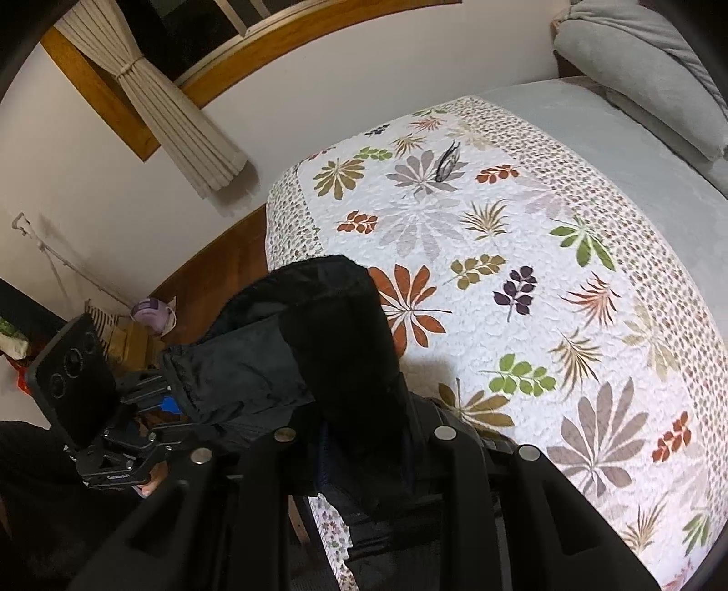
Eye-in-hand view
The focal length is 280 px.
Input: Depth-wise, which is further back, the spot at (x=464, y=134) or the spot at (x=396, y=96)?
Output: Looking at the spot at (x=464, y=134) and the spot at (x=396, y=96), the one further back is the spot at (x=396, y=96).
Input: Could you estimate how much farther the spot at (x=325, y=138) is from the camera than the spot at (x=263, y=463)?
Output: Compared with the spot at (x=263, y=463), the spot at (x=325, y=138) is farther from the lens by 1.071 m.
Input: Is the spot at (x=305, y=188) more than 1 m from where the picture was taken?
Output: no
